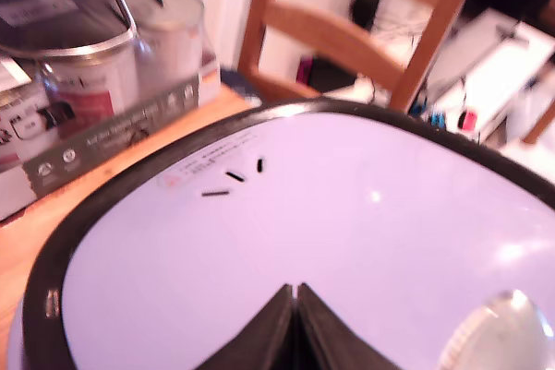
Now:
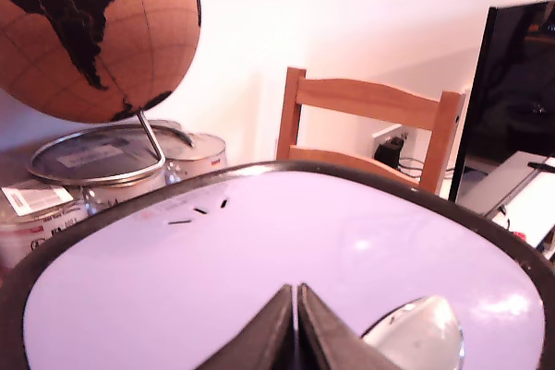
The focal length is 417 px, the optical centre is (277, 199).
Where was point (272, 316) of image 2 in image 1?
on the gripper
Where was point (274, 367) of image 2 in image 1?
on the gripper
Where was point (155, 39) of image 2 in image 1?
out of view
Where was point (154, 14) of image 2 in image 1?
out of view
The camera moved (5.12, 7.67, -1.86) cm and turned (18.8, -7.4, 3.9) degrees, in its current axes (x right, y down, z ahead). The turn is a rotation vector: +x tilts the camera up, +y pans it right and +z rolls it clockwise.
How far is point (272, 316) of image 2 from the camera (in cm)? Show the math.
Match in image 1: it moves with the camera, so can't triangulate
Depth by eye ≈ 10.6 cm
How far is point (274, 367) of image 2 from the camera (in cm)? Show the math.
Match in image 1: it moves with the camera, so can't triangulate
Depth by eye ≈ 9.1 cm
